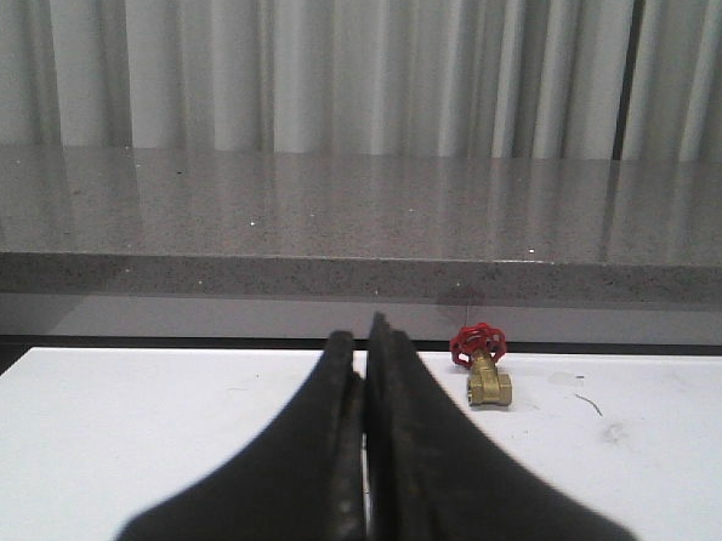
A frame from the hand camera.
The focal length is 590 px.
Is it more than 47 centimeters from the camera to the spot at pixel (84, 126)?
yes
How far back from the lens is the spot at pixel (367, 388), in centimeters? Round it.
12
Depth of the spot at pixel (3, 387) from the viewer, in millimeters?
512
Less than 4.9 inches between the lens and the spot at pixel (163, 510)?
yes
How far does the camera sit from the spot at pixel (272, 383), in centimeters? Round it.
53
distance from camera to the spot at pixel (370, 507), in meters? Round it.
0.10
